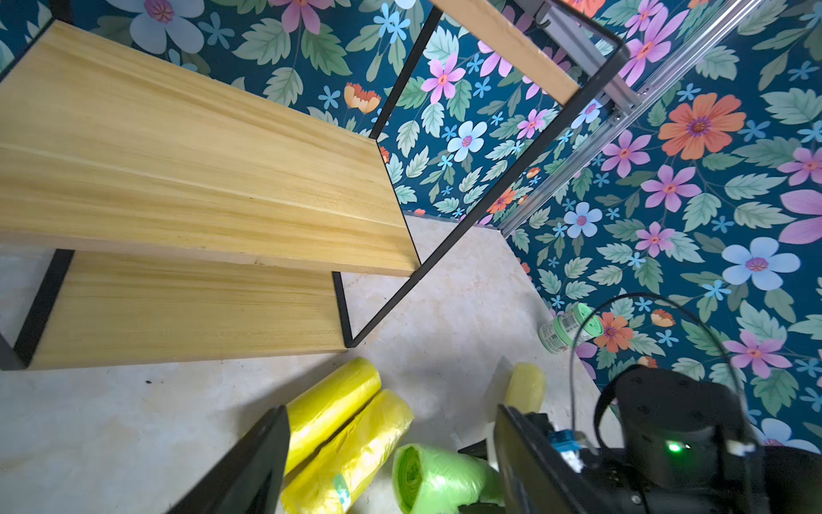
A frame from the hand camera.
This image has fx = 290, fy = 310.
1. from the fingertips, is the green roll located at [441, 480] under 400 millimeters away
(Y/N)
Y.
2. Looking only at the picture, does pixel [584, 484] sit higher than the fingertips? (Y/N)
N.
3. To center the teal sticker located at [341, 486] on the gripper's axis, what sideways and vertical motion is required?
Left by 49 millimeters; down by 193 millimeters.
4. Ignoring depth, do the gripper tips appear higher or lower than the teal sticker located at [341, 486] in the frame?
Higher.
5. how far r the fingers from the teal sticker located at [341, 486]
215 millimeters.
